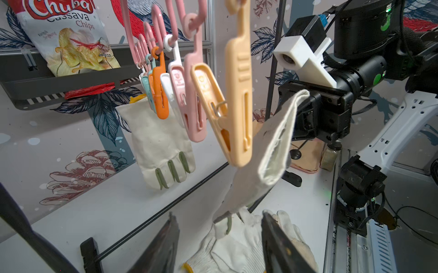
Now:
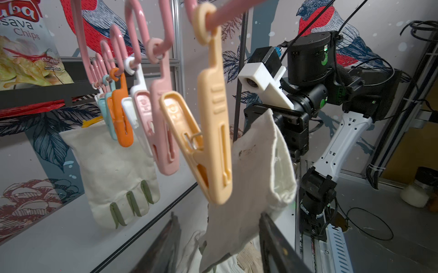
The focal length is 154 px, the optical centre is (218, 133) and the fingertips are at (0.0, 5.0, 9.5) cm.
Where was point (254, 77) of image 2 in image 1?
[291, 53]
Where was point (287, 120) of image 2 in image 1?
[326, 99]
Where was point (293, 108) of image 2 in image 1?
[336, 86]
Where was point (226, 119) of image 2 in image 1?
[250, 87]
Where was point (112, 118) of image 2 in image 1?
[152, 93]
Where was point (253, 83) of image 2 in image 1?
[289, 59]
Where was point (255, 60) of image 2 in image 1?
[294, 33]
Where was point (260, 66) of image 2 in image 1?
[299, 40]
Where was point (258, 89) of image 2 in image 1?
[294, 65]
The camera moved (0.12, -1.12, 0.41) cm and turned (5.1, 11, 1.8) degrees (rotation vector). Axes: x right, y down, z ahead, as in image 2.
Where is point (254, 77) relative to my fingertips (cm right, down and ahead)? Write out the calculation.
Match in image 1: (291, 53)
Lens distortion: small, but non-square pixels can throw off triangulation
Depth: about 18.2 cm
Right of the camera: about 4.3 cm
Down from the camera: about -6.2 cm
Offset = (right, down, depth) - fingertips = (4.3, -6.2, 18.2) - (0.0, 5.0, 9.5) = (4.3, -11.2, 8.7) cm
Between the fingers? no
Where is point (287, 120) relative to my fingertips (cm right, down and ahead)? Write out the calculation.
Match in image 1: (326, 99)
Lens distortion: small
Without the rotation = (326, 99) rotated by (-5.1, -11, -1.8) degrees = (285, 113)
Disparity in y = 113 - 120 = -7 px, too small to triangulate
Depth: about 22.1 cm
Right of the camera = (x - centre x) * depth / focal length = (287 - 218) * 22.1 / 154 = 9.9 cm
Down from the camera = (y - centre y) * depth / focal length = (120 - 133) * 22.1 / 154 = -1.9 cm
Offset = (right, down, depth) - fingertips = (9.9, -1.9, 22.1) - (0.0, 5.0, 9.5) = (9.9, -6.9, 12.6) cm
Between the fingers? no
